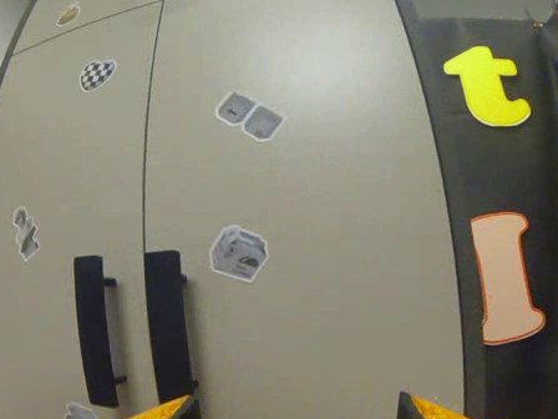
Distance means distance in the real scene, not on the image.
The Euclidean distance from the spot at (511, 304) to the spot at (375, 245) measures 73 centimeters.
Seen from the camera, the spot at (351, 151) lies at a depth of 31 centimeters.
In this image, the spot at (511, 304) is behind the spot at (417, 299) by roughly 52 centimeters.
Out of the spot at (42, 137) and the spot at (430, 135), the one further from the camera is the spot at (42, 137).
